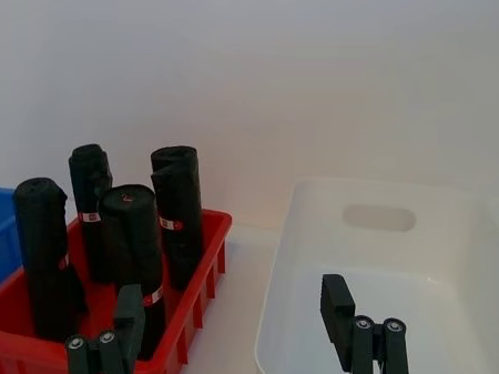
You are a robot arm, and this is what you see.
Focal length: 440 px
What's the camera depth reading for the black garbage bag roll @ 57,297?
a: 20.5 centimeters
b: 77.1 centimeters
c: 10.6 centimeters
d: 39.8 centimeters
d
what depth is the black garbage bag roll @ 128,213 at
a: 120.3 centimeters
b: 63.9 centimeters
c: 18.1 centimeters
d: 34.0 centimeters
d
